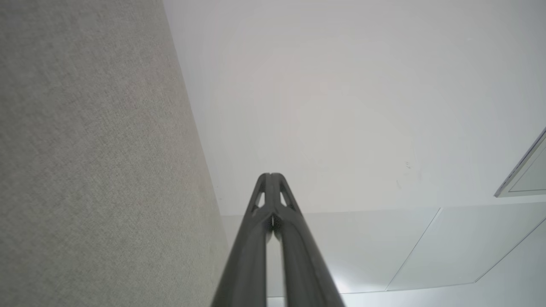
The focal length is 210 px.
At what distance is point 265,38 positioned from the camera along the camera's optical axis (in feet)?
1.533

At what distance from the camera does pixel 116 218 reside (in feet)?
0.599

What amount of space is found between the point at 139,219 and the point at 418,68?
594mm

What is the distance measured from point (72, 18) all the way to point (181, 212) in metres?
0.255

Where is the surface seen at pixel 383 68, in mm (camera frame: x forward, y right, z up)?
(474, 258, 176)

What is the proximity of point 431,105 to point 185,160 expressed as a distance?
58.2cm

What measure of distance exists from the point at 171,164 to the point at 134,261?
122 mm

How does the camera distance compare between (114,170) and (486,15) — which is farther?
(486,15)

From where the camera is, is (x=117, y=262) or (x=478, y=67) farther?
(x=478, y=67)

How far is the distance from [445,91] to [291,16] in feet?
1.339

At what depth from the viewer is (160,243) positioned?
0.823 ft

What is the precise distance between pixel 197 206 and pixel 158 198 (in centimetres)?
13.6

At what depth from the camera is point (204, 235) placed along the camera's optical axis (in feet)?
1.355

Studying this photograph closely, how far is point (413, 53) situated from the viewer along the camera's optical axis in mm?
452

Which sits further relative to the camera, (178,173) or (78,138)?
(178,173)

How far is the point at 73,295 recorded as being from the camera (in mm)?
141

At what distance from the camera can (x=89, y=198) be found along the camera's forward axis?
0.157m

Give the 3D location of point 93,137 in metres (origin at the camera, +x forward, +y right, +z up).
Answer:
(0.163, -0.141, 0.006)

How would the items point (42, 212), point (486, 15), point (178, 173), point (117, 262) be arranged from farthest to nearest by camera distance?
point (486, 15)
point (178, 173)
point (117, 262)
point (42, 212)

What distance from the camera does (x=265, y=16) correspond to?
1.463ft

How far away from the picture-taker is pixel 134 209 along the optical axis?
0.206m

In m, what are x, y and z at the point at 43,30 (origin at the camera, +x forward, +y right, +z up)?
(0.125, -0.146, 0.073)

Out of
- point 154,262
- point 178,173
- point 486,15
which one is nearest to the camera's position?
point 154,262
